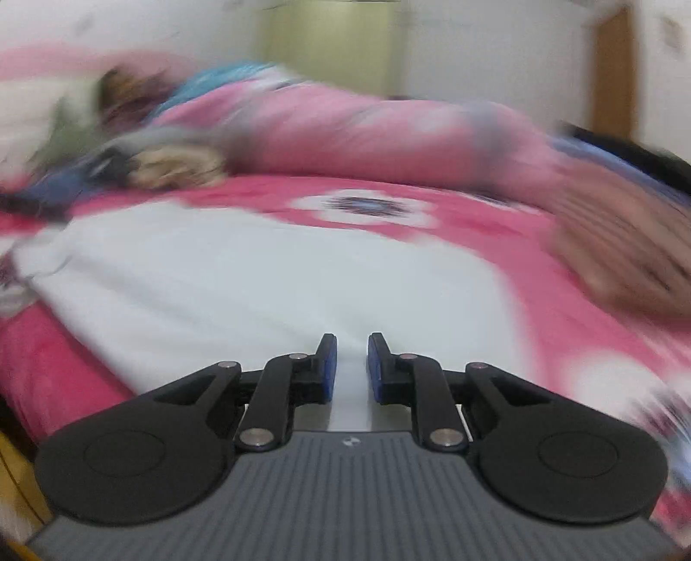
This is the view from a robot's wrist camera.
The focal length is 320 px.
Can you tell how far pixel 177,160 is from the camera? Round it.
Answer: Approximately 24 inches.
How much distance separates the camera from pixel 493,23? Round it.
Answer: It's about 73 inches away.
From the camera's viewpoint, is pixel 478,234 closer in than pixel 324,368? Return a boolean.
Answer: false
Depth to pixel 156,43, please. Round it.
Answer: The camera is 47 inches from pixel 156,43.
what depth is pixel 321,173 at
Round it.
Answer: Roughly 30 inches from the viewpoint.
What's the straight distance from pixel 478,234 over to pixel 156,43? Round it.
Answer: I get 73 inches.
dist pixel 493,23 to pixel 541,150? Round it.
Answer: It's about 83 inches.
